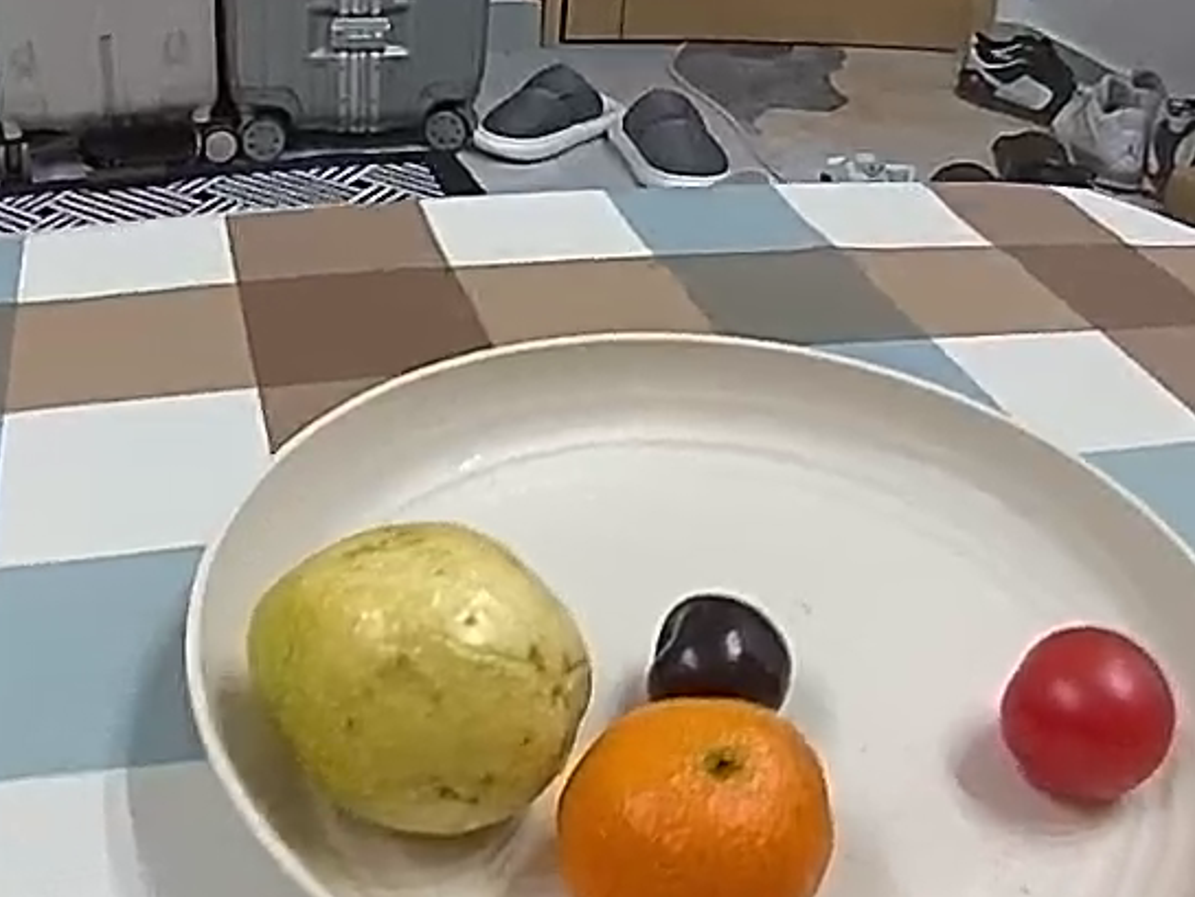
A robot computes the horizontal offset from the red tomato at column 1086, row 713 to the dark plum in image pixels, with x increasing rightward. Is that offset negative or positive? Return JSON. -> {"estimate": "negative"}
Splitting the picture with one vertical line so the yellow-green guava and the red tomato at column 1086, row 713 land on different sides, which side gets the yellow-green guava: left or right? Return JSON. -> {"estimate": "left"}
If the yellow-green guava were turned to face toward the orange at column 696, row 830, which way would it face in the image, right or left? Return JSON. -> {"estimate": "right"}
